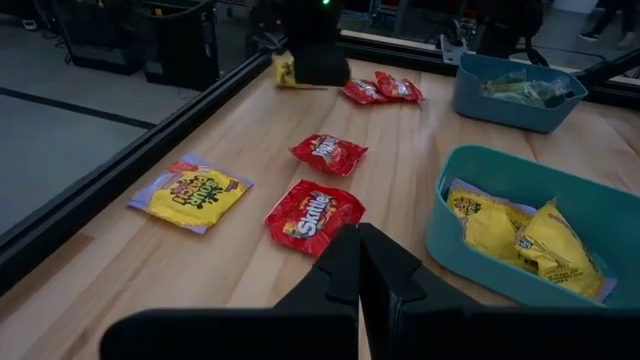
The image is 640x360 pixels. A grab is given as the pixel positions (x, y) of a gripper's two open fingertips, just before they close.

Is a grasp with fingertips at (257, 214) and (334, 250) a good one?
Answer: Yes

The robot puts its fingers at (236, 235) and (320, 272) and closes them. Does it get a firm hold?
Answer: No

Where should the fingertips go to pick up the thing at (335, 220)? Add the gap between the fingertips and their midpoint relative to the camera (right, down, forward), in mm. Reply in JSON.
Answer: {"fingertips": [[267, 205], [346, 235]], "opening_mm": 72, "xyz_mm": [-14, 30, 266]}

